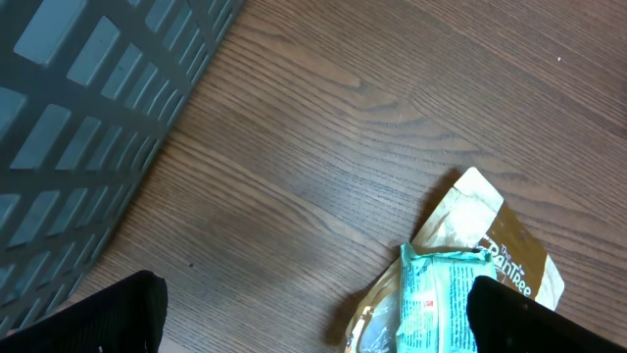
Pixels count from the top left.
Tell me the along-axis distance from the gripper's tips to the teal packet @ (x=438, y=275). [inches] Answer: 4.7 inches from the fingertips.
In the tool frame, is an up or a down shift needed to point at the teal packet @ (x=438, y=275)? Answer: It's down in the gripper's frame.
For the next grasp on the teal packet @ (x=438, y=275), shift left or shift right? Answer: Right, as far as I can tell.
